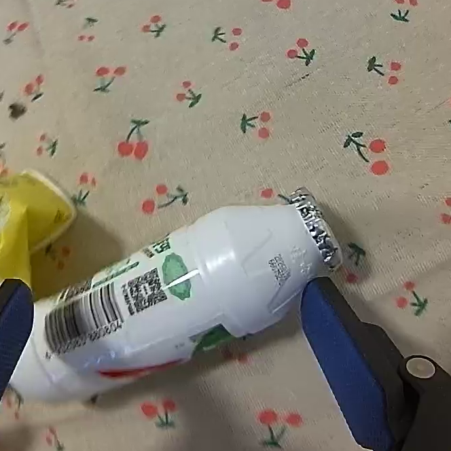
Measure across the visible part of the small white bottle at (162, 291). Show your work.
Physical size: about 3.5 cm
Edges: (141, 250), (194, 353)
Size in pixels = sqrt((194 - 141)^2 + (353 - 250)^2) = 116 px
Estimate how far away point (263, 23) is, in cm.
16.2
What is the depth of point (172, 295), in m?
0.114
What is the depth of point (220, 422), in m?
0.127
